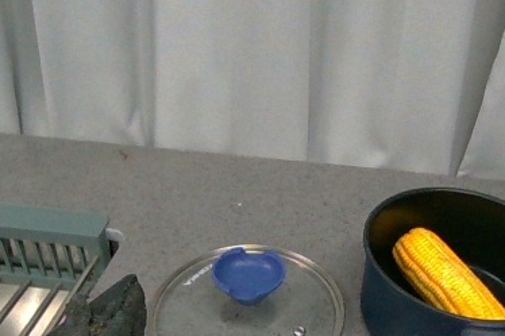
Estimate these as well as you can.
the corn left-right offset (centimeters):
right 10
